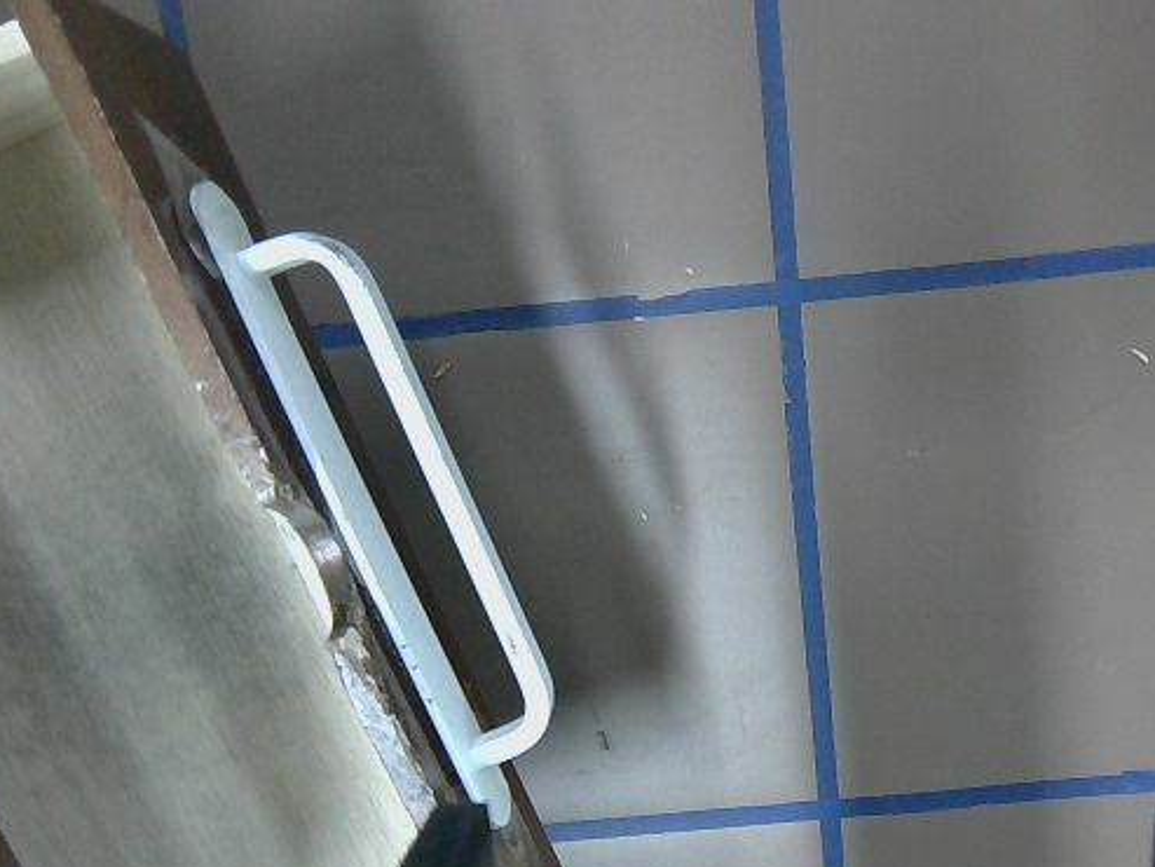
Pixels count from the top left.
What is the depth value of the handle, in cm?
roughly 31.6 centimetres

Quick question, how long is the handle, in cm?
roughly 16.9 centimetres

